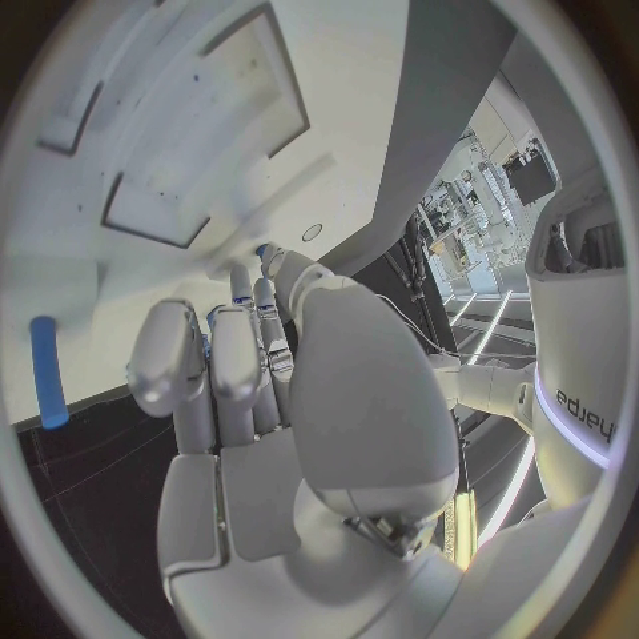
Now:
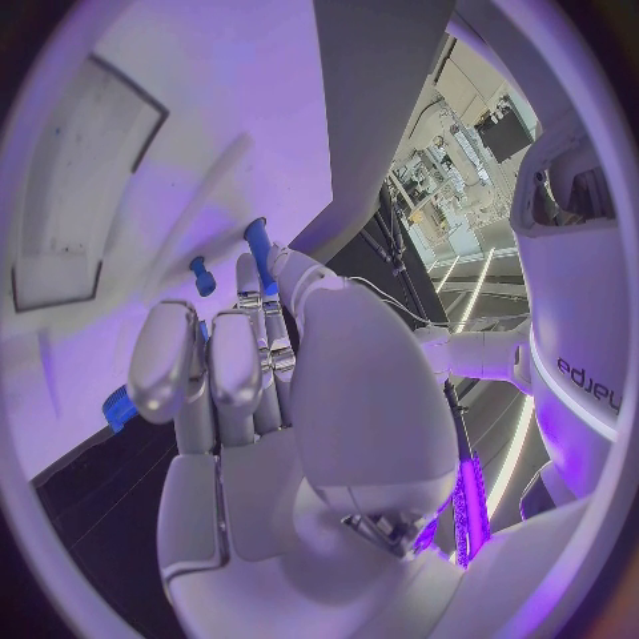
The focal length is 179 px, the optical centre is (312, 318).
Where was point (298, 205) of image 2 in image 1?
[346, 220]
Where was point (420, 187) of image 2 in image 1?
[443, 218]
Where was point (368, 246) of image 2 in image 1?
[390, 269]
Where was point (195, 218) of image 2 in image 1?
[276, 209]
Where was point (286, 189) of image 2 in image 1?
[343, 204]
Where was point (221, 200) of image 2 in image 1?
[299, 201]
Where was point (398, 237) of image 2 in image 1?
[420, 265]
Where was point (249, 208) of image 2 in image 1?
[314, 213]
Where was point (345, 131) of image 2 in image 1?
[395, 165]
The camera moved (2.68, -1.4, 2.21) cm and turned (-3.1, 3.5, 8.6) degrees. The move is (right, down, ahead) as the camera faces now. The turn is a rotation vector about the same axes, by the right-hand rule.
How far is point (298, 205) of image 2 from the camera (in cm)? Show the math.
In image 1: (346, 220)
Lens distortion: too large to triangulate
Depth ≈ 16.8 cm
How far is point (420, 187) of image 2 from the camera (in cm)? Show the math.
In image 1: (443, 218)
Lens distortion: too large to triangulate
Depth ≈ 246.5 cm
